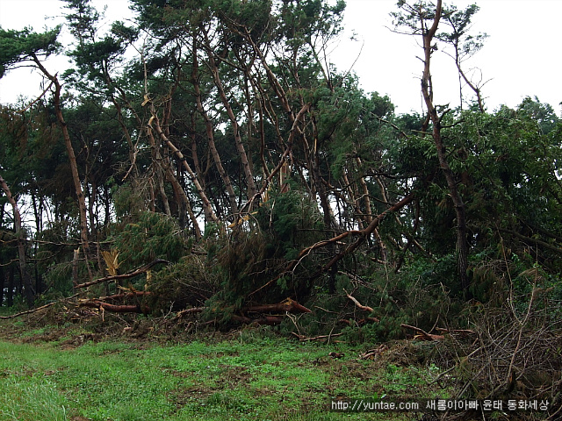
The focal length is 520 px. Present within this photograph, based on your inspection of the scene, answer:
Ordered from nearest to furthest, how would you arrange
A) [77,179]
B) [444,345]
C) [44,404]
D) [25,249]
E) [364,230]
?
1. [44,404]
2. [444,345]
3. [364,230]
4. [77,179]
5. [25,249]

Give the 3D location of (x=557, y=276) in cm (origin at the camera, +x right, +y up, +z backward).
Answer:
(439, -105, -827)

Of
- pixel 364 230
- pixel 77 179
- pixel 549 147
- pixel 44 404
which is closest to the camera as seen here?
pixel 44 404

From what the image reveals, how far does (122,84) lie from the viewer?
22.3 metres

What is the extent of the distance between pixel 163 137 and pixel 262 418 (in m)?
13.4

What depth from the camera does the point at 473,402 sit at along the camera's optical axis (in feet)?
15.1

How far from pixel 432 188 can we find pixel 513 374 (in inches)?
226

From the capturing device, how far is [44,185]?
27109 millimetres

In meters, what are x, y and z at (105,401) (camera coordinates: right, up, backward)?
(-1.93, -2.11, -5.74)

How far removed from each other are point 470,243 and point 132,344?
6936mm

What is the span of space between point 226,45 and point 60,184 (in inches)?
523

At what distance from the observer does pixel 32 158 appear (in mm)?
23641

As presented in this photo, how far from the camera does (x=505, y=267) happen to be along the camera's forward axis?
885 cm

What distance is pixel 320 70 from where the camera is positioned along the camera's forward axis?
21609 millimetres

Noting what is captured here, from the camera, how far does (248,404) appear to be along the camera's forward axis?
217 inches

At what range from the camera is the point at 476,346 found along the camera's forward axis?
5867mm

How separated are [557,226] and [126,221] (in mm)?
11907

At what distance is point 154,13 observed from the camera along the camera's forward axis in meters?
17.4

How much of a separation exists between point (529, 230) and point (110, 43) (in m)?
16.7

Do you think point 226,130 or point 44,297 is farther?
point 226,130

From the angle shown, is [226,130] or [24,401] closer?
[24,401]

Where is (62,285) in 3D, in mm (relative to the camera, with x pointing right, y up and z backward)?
(-8544, -2940, -20375)
